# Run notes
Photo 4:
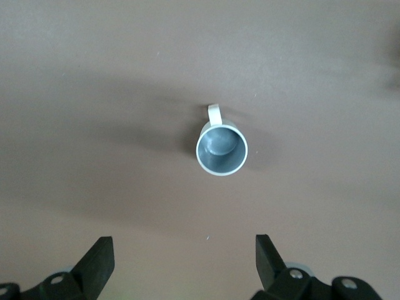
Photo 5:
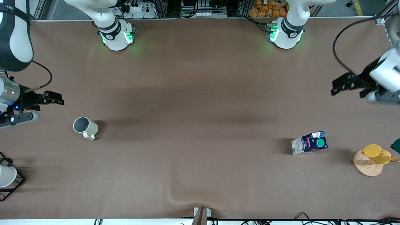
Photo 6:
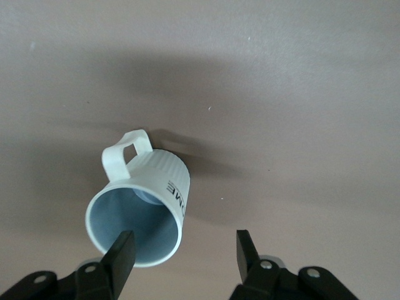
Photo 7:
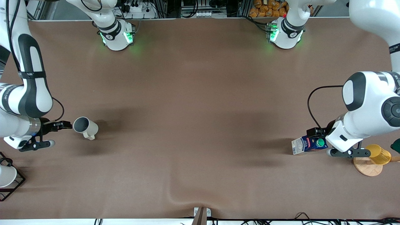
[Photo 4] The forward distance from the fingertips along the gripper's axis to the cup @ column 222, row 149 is 13 inches.
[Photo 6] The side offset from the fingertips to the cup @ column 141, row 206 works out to 2 inches to the left.
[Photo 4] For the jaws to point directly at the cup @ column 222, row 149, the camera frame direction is up.
